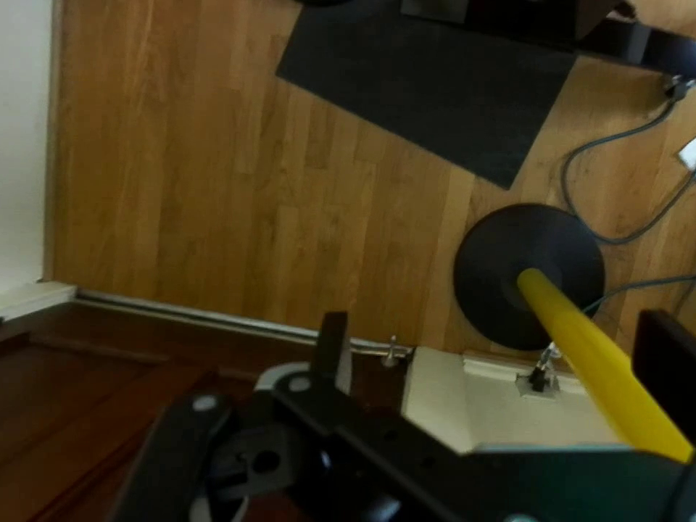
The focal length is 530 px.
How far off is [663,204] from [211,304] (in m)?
1.040

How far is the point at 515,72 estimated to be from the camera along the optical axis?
1076 mm

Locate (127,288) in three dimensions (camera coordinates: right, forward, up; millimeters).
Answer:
(-525, 1333, -68)

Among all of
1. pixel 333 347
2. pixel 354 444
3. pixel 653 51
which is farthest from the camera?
pixel 653 51

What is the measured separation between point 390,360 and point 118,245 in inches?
27.54

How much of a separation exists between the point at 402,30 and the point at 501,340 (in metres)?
0.706

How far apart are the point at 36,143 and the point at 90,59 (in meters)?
0.227

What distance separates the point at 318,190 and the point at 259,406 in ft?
3.610

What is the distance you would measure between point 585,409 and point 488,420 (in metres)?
0.238

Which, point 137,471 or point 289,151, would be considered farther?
point 289,151

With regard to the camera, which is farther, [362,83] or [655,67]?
[362,83]

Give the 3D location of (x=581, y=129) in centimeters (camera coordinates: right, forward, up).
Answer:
(48.9, 107.8, 27.6)

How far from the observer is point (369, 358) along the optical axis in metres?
1.252

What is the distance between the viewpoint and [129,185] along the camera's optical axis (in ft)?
4.215

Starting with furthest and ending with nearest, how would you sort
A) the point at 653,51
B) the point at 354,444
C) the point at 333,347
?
the point at 653,51
the point at 333,347
the point at 354,444

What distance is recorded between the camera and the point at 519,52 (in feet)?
3.500

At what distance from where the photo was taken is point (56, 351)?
44.25 inches

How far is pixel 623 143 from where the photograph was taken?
1.072 m

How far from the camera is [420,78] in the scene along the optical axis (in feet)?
3.655

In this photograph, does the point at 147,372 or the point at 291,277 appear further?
the point at 291,277

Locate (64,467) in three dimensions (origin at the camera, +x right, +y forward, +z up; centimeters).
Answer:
(-39.8, 79.2, -29.4)

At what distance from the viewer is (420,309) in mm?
1209

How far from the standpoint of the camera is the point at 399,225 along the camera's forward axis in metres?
1.182
